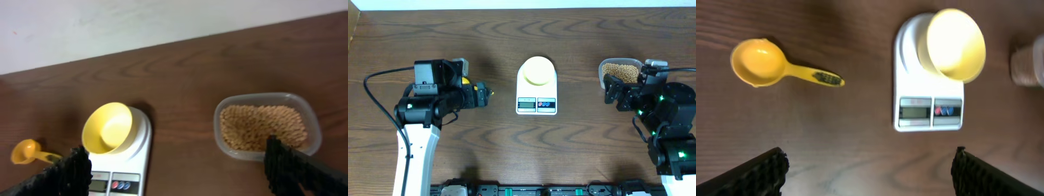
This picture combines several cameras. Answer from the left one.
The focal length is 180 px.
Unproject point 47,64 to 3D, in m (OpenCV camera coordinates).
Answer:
(-0.532, -0.139, 0.746)

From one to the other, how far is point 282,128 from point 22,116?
2.575 ft

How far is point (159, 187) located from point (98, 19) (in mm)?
510

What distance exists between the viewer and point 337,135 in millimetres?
323

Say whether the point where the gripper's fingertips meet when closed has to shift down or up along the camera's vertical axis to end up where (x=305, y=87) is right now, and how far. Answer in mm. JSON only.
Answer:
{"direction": "up", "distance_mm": 56}

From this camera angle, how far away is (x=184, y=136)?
0.41 m

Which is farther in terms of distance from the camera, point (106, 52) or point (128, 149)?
point (106, 52)

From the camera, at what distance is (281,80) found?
41.3 cm

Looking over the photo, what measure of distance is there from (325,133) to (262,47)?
0.850 feet

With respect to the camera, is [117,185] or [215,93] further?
[215,93]

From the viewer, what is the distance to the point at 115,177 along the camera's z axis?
1.236 ft

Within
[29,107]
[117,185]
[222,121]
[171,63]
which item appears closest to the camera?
[222,121]

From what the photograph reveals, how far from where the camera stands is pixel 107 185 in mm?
373

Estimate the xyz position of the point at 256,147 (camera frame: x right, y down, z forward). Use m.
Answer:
(0.145, 0.088, 0.303)

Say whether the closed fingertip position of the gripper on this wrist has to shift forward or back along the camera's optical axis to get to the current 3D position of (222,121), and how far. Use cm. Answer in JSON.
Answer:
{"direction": "forward", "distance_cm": 23.9}

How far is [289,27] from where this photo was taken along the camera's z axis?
0.50 meters

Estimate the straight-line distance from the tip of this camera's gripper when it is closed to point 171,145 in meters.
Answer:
0.32

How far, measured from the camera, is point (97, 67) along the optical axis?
64.9cm

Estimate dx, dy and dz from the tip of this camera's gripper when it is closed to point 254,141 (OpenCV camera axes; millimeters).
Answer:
(145, 43, 215)

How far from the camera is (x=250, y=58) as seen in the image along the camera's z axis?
476 mm

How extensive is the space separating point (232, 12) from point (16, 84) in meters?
0.89

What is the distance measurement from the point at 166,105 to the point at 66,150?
300mm

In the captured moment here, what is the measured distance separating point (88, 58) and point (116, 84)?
0.23 meters

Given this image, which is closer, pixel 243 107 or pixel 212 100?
pixel 243 107

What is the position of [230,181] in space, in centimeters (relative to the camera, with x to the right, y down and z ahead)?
(11.0, 15.9, 33.2)

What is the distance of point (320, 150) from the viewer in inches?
12.51

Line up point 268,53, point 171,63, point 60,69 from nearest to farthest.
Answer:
point 268,53, point 171,63, point 60,69
